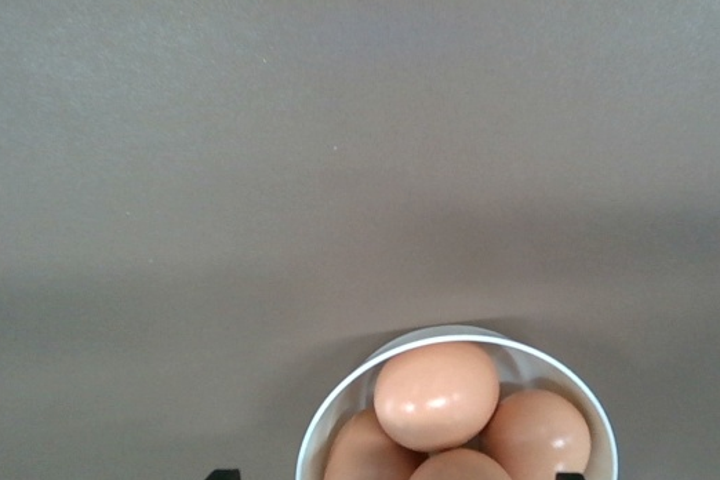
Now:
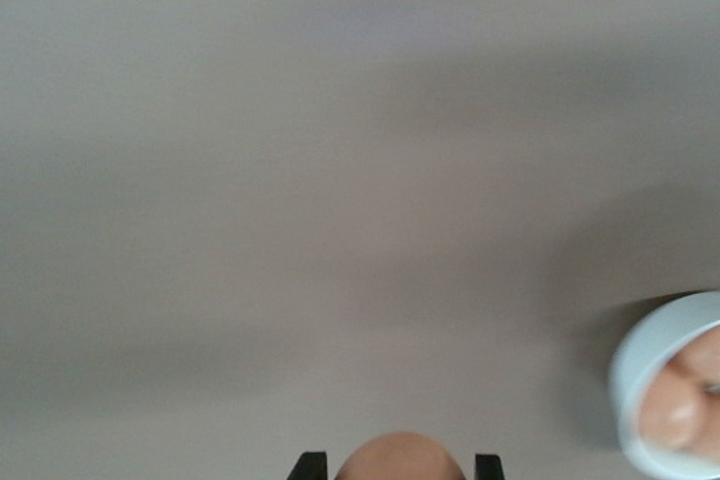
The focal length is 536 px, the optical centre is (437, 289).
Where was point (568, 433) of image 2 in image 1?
out of view
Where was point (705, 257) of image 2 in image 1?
[427, 277]
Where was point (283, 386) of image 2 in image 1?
out of view
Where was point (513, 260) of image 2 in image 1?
[144, 264]
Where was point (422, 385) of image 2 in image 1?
[46, 443]
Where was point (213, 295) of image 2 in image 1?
out of view
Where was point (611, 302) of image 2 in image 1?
[301, 337]
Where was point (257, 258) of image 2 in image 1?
out of view
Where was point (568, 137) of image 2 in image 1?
[190, 93]
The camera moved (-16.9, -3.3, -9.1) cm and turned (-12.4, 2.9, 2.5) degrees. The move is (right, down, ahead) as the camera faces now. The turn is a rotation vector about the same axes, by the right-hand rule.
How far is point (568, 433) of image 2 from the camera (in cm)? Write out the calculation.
In image 1: out of view, so can't triangulate
Depth by eye ~ 35.2 cm
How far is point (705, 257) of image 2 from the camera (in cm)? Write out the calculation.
In image 1: (427, 277)
Lens distortion: small
Corrected for the turn = (427, 277) rotated by (12.4, -2.9, -2.5) degrees = (396, 159)
Parallax in x = 396 - 705 = -309 px
Pixels from centre = 396 - 437 = -41 px
Depth = (focal length * move right - pixels from centre * move ahead) / parallax = (536 * (-16.9) - (-41) * (-9.1)) / (-309) = (-9058.4 - 373.1) / (-309) = -9431.5 / (-309) = 30.5 cm
